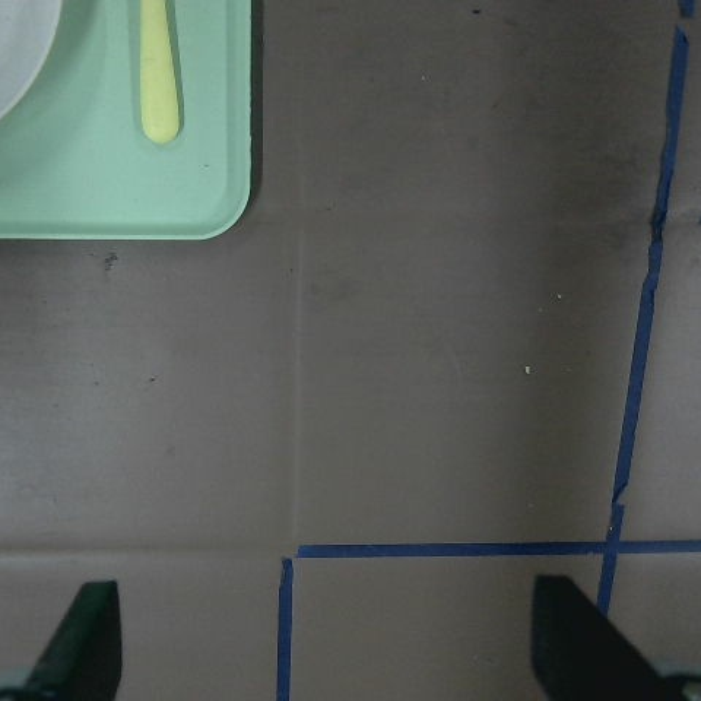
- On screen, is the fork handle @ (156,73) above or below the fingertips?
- above
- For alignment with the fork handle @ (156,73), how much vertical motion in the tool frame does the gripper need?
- 0.200 metres up
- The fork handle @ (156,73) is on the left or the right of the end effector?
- left
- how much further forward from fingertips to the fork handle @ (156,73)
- 0.260 metres
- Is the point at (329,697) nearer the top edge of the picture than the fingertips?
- no
